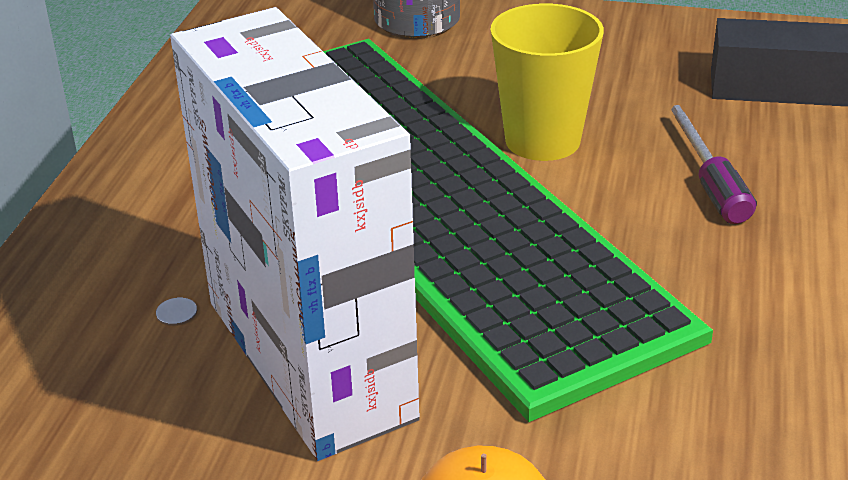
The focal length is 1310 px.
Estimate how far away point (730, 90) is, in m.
1.005
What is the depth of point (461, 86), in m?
1.036
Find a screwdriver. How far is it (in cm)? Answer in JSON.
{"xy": [719, 178], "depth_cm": 88.0}
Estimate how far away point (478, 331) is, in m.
0.772
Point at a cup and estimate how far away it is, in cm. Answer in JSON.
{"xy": [545, 80], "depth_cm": 89.7}
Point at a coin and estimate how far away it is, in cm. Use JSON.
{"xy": [176, 311], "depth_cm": 81.3}
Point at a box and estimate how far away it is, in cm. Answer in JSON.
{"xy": [303, 225], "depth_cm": 61.8}
